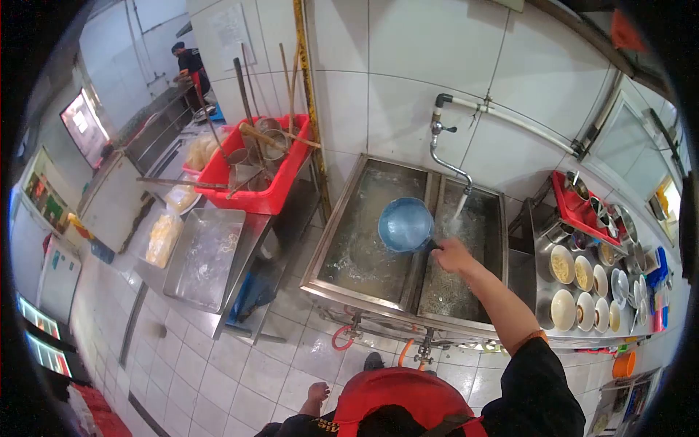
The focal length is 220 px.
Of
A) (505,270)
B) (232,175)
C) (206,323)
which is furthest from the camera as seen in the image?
(232,175)

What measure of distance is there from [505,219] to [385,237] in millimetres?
504

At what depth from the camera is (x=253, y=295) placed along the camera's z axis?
2.884ft

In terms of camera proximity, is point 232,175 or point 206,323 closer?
point 206,323

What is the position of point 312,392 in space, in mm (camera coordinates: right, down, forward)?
(-137, 540, 579)

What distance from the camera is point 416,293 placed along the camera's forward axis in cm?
62.0

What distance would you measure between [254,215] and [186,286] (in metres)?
0.361

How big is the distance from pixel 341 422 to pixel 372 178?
2.777 feet

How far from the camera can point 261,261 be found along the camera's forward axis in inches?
36.42

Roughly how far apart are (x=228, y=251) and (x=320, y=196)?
0.616 metres

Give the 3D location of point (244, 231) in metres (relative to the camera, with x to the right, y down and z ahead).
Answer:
(-0.359, 0.013, 0.671)

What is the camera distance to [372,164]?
3.002ft

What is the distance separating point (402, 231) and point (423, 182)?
309mm

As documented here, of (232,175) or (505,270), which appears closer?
(505,270)

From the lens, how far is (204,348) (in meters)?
1.180

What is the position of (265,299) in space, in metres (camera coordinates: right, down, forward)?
(-0.389, 0.314, 0.892)

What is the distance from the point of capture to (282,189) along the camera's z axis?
2.328ft

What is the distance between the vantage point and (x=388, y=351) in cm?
120.3

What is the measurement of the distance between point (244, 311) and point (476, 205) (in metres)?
1.102

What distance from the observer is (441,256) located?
0.470 metres

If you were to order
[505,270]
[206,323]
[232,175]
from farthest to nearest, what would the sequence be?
[232,175] > [505,270] > [206,323]

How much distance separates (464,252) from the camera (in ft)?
1.445
